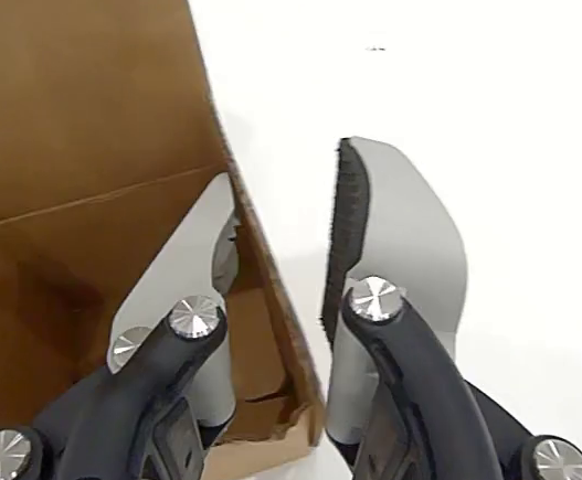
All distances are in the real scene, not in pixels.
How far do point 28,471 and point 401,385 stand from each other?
0.052 meters

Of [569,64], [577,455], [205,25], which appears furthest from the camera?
[205,25]

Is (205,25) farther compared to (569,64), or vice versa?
(205,25)

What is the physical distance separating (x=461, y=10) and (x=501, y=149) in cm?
9.3

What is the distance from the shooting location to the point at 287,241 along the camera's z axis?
0.239 m

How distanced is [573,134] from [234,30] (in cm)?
18.8

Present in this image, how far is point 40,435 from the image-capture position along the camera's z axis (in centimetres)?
8.0

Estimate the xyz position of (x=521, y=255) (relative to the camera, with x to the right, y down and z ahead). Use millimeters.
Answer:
(97, 7, 227)

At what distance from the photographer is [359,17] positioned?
0.287 m

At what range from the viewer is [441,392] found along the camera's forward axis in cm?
7.8

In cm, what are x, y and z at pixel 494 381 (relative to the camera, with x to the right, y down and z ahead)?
(7.6, 5.5, 20.9)

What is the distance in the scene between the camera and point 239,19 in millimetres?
292

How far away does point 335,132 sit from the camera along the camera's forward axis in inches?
10.19

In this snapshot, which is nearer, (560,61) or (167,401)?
(167,401)

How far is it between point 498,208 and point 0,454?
0.211m

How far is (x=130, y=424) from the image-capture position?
77mm

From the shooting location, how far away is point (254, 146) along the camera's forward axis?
25.9 cm

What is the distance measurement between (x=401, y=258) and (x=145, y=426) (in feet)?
0.170

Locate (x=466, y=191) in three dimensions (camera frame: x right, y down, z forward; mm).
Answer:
(78, -21, 241)

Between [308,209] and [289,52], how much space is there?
0.096 meters

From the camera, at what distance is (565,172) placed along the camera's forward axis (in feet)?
0.786

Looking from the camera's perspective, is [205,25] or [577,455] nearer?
[577,455]

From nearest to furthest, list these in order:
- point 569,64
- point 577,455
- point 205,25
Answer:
point 577,455
point 569,64
point 205,25
